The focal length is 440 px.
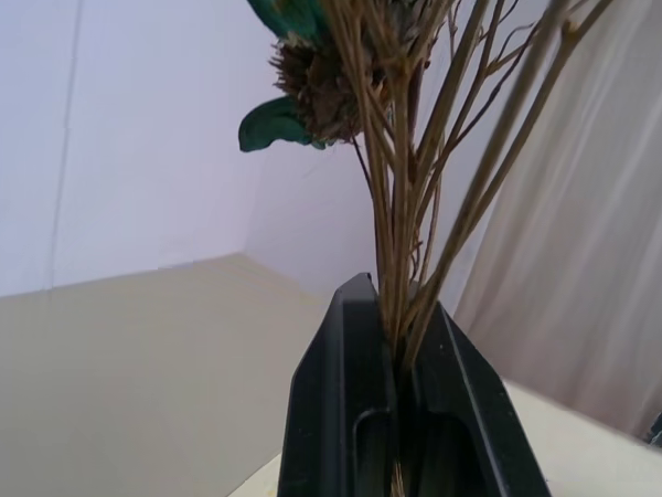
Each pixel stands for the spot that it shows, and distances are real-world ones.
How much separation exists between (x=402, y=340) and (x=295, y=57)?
62mm

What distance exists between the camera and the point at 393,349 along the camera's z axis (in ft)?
0.231

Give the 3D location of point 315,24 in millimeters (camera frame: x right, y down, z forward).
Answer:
(-3, -44, 84)

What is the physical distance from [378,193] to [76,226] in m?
0.594

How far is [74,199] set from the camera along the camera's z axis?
547 millimetres

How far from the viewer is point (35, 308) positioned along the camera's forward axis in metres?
0.527

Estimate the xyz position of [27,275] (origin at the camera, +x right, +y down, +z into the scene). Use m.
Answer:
(-0.373, 0.033, 0.528)

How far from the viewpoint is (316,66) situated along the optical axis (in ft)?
0.292

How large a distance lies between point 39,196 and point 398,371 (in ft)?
1.877

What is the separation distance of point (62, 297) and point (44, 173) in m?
0.166

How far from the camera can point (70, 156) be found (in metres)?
0.524

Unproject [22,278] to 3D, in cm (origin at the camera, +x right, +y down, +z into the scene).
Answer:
(-37.6, 3.7, 52.5)

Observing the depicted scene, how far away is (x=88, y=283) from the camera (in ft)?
2.006

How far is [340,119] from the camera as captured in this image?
93 mm

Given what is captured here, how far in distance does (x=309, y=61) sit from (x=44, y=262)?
577 mm

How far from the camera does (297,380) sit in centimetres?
6.5

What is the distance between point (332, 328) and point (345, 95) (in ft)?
0.157

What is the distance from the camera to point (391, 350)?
6.9 centimetres
